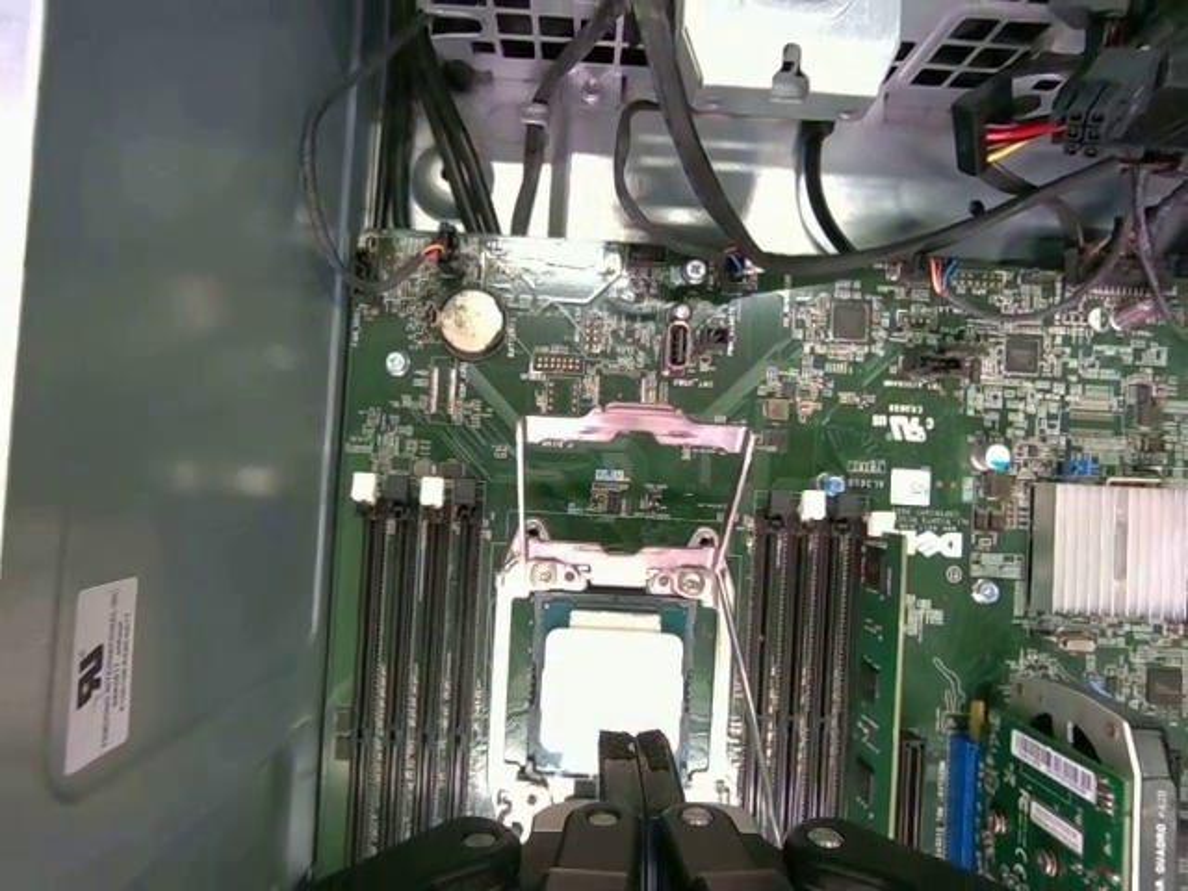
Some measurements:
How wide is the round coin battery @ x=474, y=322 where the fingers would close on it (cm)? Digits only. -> 2.0
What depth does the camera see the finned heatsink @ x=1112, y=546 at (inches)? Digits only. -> 9.1
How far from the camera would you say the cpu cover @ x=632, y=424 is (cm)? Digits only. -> 23.6
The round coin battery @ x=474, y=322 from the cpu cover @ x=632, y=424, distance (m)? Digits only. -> 0.059
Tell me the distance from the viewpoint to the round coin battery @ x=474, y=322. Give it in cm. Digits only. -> 23.2
